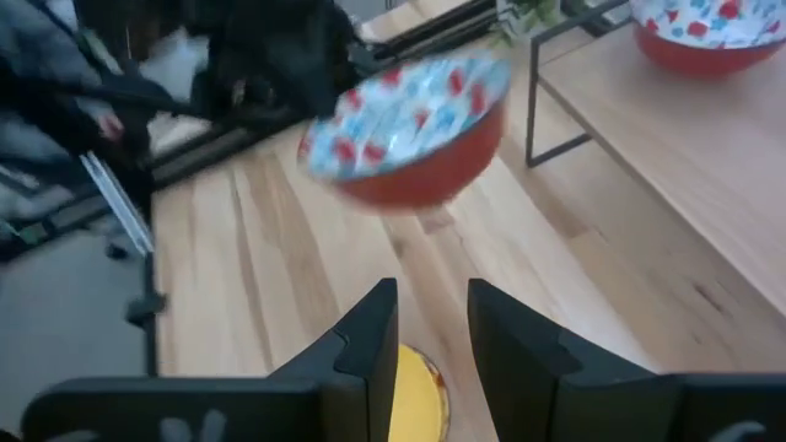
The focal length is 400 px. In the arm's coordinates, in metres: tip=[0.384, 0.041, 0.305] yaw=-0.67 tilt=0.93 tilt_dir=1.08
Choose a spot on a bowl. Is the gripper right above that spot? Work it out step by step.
Bowl: pixel (405, 145)
Spot straight below the gripper: (482, 417)
Gap right in the image ≈ -0.020 m
Gap up in the image ≈ 0.118 m
Image right, in the arm's axes = (cos(yaw), sin(yaw)) = (cos(-0.67), sin(-0.67)) = (0.784, -0.621)
Image up, in the arm's axes = (-sin(yaw), cos(yaw)) = (0.621, 0.784)
Move = gap right × image right + gap up × image up = -0.020 × (0.784, -0.621) + 0.118 × (0.621, 0.784) = (0.058, 0.105) m
New position = tip + move = (0.384, 0.041) + (0.058, 0.105) = (0.442, 0.146) m
Length of the move = √(0.058² + 0.105²) = 0.120 m
Lined up (within 0.02 m)? 0.120 ≥ 0.02, so no
